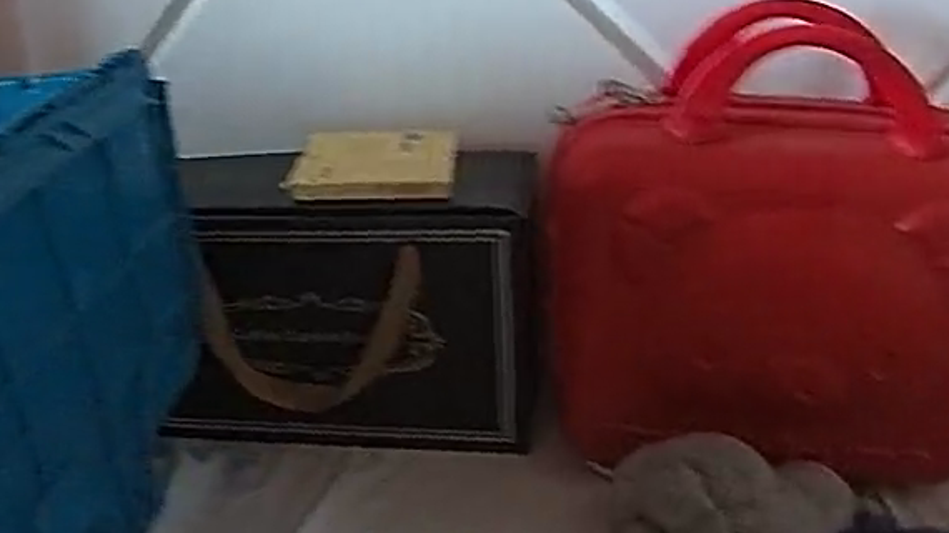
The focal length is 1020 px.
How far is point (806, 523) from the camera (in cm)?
52.9
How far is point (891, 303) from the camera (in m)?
0.530
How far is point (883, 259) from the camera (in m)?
0.521
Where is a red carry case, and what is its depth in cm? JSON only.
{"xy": [786, 285], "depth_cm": 54.3}
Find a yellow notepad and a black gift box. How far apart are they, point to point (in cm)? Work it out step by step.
Yellow notepad: pixel (378, 164), depth ≈ 66.2 cm
Black gift box: pixel (362, 302), depth ≈ 66.2 cm
Offset across the image ≈ 9.2 cm
Depth offset = 66.2 − 66.2 = 0.0 cm
Straight-line distance = √(offset across the image² + depth offset²) = √(9.2² + 0.0²) = 9.2 cm
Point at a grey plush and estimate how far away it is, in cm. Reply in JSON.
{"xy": [720, 527], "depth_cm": 51.8}
